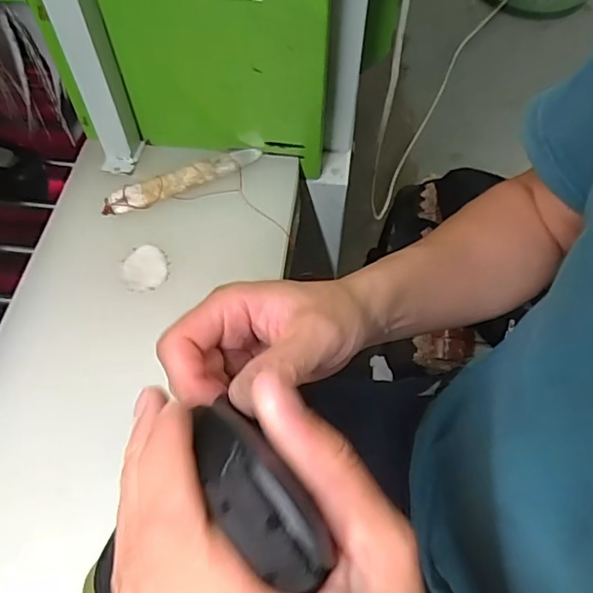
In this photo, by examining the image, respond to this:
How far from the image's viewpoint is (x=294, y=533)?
146 millimetres

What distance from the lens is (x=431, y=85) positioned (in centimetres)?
181.1

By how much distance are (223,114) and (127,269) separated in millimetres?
182

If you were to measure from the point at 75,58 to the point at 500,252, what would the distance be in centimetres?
39.9

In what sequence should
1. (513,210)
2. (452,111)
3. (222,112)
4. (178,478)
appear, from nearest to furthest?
(178,478), (513,210), (222,112), (452,111)

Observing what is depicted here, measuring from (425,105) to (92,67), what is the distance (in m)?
1.56

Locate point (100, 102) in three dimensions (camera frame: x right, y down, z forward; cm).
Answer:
(-19.0, -18.8, 51.7)

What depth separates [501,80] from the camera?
1883mm

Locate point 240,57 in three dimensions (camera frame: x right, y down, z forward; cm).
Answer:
(-4.9, -21.1, 47.1)

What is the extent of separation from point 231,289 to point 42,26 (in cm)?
35.0

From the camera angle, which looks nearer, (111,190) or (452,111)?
(111,190)

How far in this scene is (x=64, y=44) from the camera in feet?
1.52

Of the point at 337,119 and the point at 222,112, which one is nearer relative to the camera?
the point at 222,112

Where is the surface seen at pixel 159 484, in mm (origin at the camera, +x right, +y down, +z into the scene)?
(-40, 54, 155)

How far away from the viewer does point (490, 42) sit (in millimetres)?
1839

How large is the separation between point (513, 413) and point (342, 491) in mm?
202

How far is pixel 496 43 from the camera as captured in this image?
184.4 cm

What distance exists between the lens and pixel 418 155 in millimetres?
1597

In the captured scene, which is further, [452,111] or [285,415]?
[452,111]

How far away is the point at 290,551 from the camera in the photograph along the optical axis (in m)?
0.14

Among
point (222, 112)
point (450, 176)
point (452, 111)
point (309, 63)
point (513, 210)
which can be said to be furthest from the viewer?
point (452, 111)

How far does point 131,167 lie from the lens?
56.3cm

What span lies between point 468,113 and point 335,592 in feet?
6.12
